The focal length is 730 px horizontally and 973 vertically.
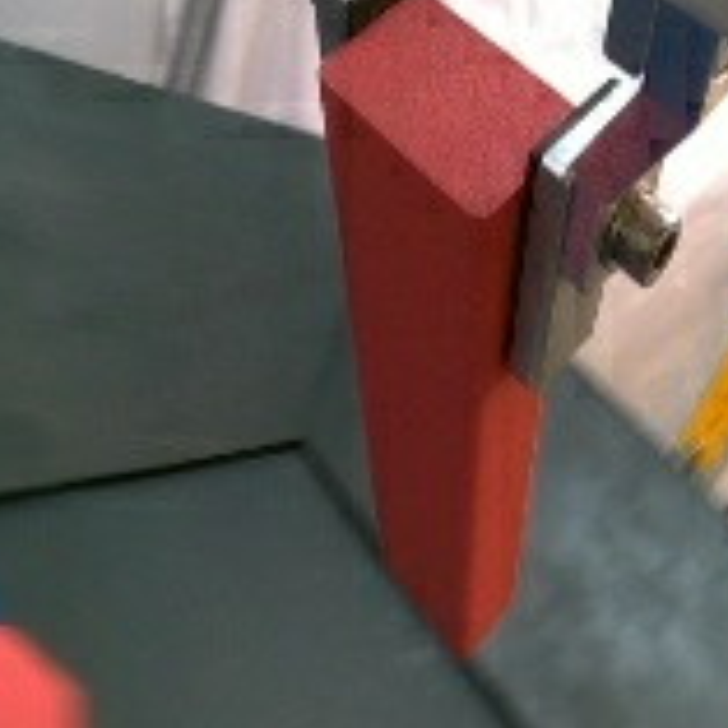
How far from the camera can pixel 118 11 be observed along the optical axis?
100.3 cm

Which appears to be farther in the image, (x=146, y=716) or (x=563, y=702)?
(x=563, y=702)

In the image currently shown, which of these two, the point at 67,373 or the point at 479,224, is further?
the point at 67,373

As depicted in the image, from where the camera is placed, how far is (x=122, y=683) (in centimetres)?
39.0

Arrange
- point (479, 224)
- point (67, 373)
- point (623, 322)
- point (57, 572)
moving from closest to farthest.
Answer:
point (479, 224) → point (57, 572) → point (67, 373) → point (623, 322)

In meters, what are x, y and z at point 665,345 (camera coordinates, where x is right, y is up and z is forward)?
(0.280, 0.013, 0.656)

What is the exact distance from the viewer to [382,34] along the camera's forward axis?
134 millimetres

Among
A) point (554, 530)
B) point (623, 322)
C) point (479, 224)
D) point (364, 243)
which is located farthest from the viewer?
point (623, 322)

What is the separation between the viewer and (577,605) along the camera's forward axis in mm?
522

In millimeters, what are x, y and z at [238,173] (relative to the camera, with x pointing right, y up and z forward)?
(-98, 113, 588)

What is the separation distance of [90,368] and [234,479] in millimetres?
126

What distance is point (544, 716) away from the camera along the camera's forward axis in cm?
49.2

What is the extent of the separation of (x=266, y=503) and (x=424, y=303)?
0.428 meters

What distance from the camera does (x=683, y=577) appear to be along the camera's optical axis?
51.9cm

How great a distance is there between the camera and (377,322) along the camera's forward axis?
16.3 centimetres

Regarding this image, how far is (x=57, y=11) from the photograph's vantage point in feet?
3.130

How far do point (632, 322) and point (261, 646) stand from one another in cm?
41.8

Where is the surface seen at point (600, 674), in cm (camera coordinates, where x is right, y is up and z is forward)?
(16.8, -16.5, 49.8)

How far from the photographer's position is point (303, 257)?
0.637m

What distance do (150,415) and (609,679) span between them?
1.150 ft

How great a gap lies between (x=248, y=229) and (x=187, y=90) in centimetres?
51.2

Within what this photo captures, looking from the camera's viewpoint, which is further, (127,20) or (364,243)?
(127,20)

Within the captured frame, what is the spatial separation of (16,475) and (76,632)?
0.291ft
